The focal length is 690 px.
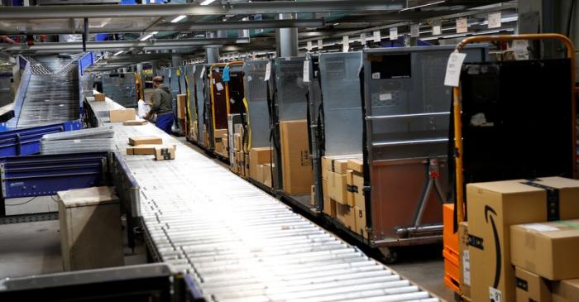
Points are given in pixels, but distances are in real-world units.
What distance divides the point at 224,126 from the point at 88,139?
21.6 ft

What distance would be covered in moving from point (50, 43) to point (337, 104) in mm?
8064

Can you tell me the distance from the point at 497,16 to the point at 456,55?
168 inches

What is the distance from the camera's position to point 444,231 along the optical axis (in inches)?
212

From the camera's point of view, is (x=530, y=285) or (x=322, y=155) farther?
(x=322, y=155)

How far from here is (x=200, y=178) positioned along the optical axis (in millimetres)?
5562

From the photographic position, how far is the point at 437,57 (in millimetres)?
6672

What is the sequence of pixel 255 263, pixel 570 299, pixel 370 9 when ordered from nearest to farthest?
pixel 255 263 < pixel 570 299 < pixel 370 9

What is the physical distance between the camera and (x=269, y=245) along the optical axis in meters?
3.43

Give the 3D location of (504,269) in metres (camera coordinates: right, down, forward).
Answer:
(1.36, 0.75, 4.35)

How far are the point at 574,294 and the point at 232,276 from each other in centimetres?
212

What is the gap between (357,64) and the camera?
7.72 meters

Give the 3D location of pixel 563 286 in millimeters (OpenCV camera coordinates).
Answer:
(1577, 780, 3963)

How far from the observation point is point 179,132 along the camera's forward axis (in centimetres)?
2023

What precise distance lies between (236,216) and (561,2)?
4105 mm

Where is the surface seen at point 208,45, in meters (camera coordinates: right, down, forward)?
(-1.78, -2.31, 15.02)

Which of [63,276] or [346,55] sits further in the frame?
[346,55]

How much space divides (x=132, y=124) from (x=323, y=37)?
6.44 metres

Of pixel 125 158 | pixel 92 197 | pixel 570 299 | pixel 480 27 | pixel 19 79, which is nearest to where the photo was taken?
pixel 570 299

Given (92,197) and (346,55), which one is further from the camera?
(346,55)

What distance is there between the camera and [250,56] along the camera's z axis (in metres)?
25.8

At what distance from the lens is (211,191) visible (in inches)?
196

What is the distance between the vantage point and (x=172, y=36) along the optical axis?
1802 cm
